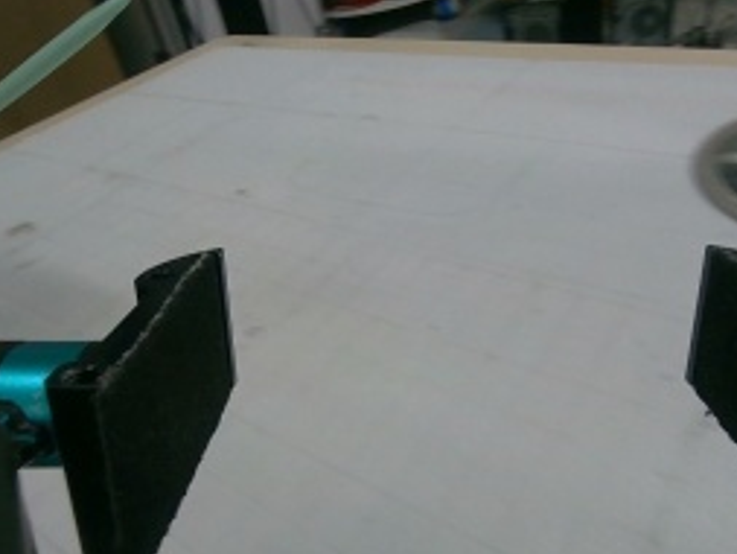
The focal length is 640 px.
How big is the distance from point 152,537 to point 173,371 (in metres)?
0.02

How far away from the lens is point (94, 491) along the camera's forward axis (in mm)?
69

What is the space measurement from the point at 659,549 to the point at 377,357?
126mm

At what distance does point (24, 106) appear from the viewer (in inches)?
72.24

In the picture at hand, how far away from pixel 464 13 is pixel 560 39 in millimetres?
1488

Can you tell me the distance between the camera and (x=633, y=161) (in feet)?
1.14

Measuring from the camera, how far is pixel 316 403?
25.2cm

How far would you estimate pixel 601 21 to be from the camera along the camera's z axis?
1807mm

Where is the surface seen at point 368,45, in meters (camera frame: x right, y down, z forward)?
(0.001, -0.231, 0.625)

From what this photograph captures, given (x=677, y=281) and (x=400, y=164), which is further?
(x=400, y=164)

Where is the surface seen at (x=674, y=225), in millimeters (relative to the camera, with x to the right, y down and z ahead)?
(146, -24, 294)

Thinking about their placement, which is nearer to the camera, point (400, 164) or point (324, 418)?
point (324, 418)

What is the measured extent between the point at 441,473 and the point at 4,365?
0.533 feet

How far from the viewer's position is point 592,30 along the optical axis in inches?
69.96

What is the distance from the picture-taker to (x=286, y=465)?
9.09 inches

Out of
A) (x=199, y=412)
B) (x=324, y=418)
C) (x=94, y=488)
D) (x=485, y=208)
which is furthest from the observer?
(x=485, y=208)

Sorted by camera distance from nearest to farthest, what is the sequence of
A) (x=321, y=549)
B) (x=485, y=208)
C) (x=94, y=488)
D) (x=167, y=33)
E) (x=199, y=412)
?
1. (x=94, y=488)
2. (x=199, y=412)
3. (x=321, y=549)
4. (x=485, y=208)
5. (x=167, y=33)

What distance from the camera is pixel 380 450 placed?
0.747 feet

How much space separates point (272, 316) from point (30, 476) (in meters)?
0.12

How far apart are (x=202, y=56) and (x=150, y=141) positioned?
229 mm

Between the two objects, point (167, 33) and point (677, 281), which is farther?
point (167, 33)

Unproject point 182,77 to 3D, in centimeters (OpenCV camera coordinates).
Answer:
(-19.3, -20.8, 66.1)

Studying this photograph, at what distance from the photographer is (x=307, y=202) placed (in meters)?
0.39
